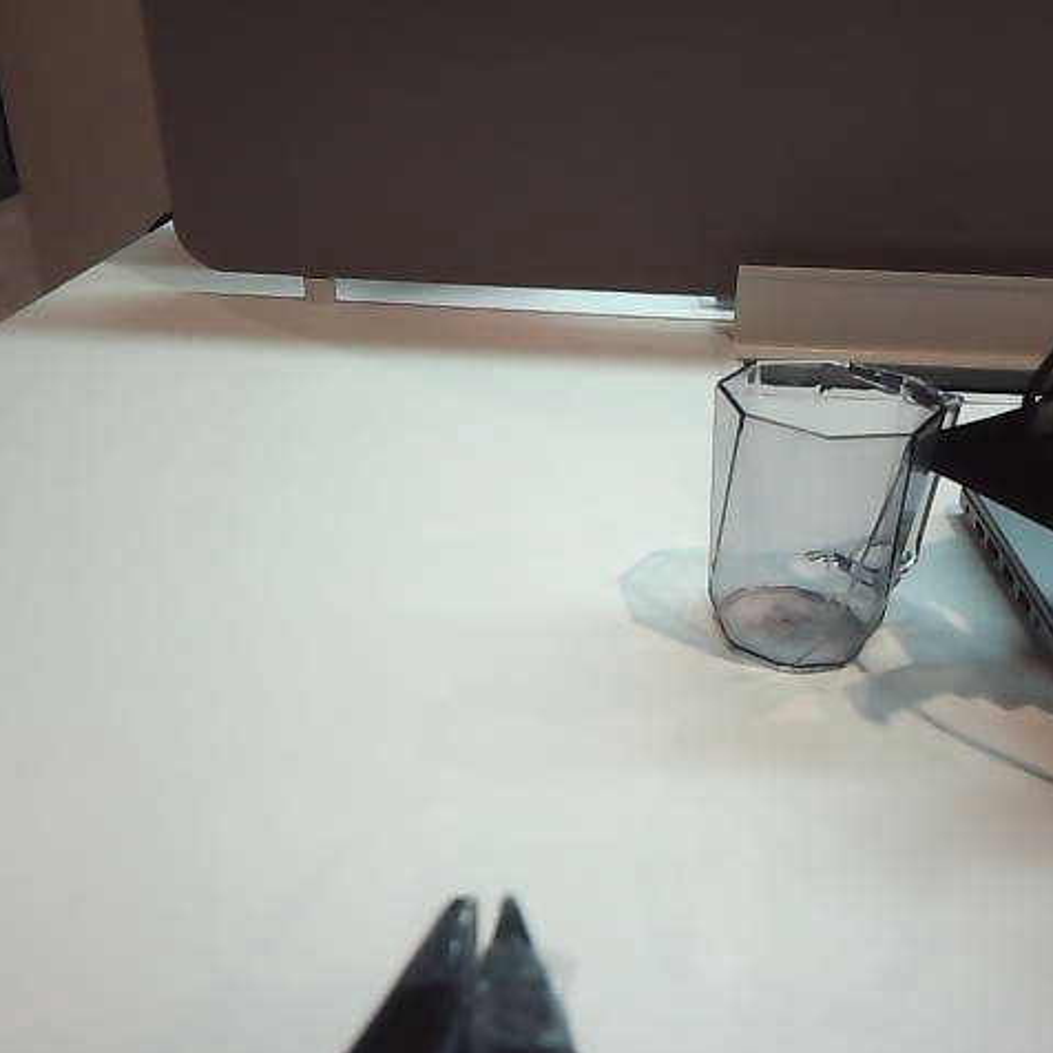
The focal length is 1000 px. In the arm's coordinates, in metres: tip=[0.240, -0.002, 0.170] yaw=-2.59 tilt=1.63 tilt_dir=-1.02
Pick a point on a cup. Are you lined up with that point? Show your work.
Cup: pixel (821, 496)
Going straight down, the gripper lands: below the picture
Error right in the picture: about 0.092 m
Error up in the picture: about 0.253 m
Picture right, in the arm's axes = (cos(yaw), sin(yaw)) = (cos(-2.59), sin(-2.59)) = (-0.852, -0.524)
Picture up, in the arm's axes = (-sin(yaw), cos(yaw)) = (0.524, -0.852)
Move = error right * picture right + error up * picture up = 0.092 * (-0.852, -0.524) + 0.253 * (0.524, -0.852) = (0.054, -0.264) m
Goal = tip + move = (0.240, -0.002) + (0.054, -0.264) = (0.294, -0.266) m
Distance to move = sqrt(0.054^2 + (-0.264)^2) = 0.269 m
Lined up (within 0.02 m)? 0.269 >= 0.02, so no
